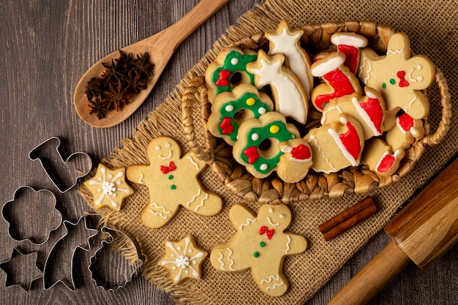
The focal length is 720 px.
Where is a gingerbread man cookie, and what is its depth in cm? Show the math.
Location: (260, 246)
Opposite edges: (259, 287), (265, 205)
Size in the image = sqrt((265 - 259)^2 + (287 - 205)^2) = 82 px
Real size ≈ 9.0 cm
Depth = focal length * real size / size in the image = 720 * 9.0 / 82 = 79.0 cm
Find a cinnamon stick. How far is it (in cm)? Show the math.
Location: (348, 219)
Opposite edges: (323, 233), (374, 203)
Size in the image = sqrt((374 - 323)^2 + (233 - 203)^2) = 59 px
Real size ≈ 6.3 cm
Depth = focal length * real size / size in the image = 720 * 6.3 / 59 = 76.9 cm
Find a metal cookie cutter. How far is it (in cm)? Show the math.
Location: (65, 258)
Opposite edges: (47, 290), (85, 217)
Size in the image = sqrt((85 - 47)^2 + (290 - 217)^2) = 82 px
Real size ≈ 9.2 cm
Depth = focal length * real size / size in the image = 720 * 9.2 / 82 = 80.8 cm
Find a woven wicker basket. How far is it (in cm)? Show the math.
Location: (312, 179)
Opposite edges: (191, 148), (450, 107)
Size in the image = sqrt((450 - 191)^2 + (148 - 107)^2) = 262 px
Real size ≈ 26.4 cm
Depth = focal length * real size / size in the image = 720 * 26.4 / 262 = 72.5 cm
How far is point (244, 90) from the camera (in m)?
0.716
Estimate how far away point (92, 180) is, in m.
0.798
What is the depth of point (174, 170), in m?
0.785
